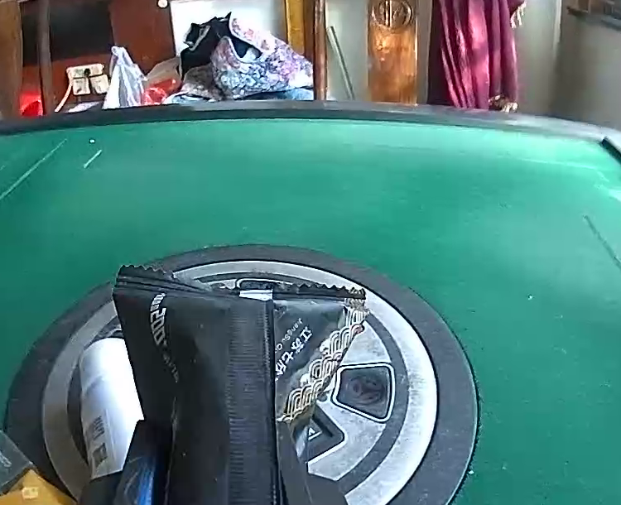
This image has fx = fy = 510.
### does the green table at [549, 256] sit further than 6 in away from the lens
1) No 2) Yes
2) Yes

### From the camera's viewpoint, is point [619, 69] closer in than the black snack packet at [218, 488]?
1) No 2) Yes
1) No

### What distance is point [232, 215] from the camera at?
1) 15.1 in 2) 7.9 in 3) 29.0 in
1) 15.1 in

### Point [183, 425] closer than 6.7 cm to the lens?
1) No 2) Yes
1) No

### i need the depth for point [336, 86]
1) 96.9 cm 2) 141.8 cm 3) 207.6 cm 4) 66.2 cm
3) 207.6 cm

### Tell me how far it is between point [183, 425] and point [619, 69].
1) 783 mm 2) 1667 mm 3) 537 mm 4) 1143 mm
2) 1667 mm

